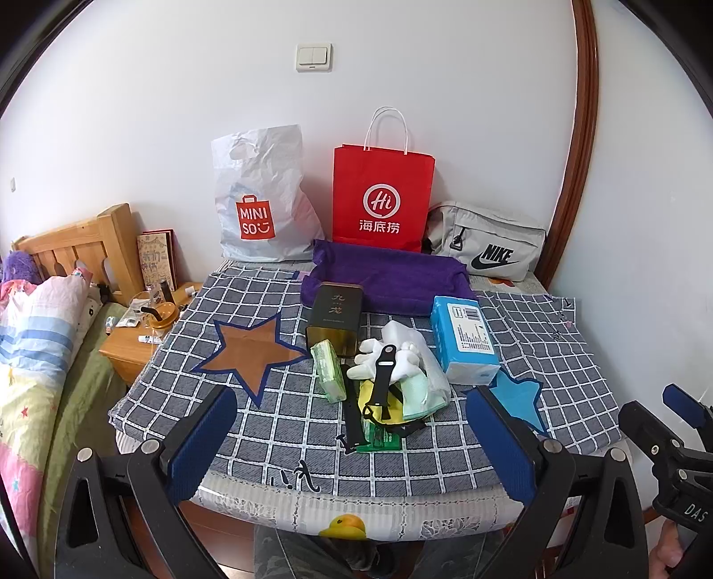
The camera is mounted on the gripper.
From where this photo was taken, how far away is the black strap at (x=383, y=374) (m)? Use a full sentence.
From where the picture was taken, the black strap at (x=383, y=374) is about 0.349 metres away.
Out of the pale green cloth at (x=417, y=394) and the grey Nike bag at (x=488, y=243), which one is the farther away? Use a full sentence.
Between the pale green cloth at (x=417, y=394) and the grey Nike bag at (x=488, y=243), the one lying at greater depth is the grey Nike bag.
Depth to the red paper bag at (x=383, y=196), please. Answer in m. Use a full sentence.
The scene depth at the red paper bag at (x=383, y=196) is 0.589 metres.
Measure how much further back the blue tissue pack at (x=466, y=336) is relative to the green tissue pack at (x=329, y=370). Answer in m. Use a full sentence.
Along the optical axis, the blue tissue pack at (x=466, y=336) is offset behind the green tissue pack at (x=329, y=370) by 0.064 metres.
Estimate the depth separation of the purple towel at (x=388, y=276) relative to the white Miniso bag at (x=261, y=201). Answer in m. Use a full sentence.
The difference in camera distance, the purple towel at (x=388, y=276) minus the white Miniso bag at (x=261, y=201), is 0.112 metres.
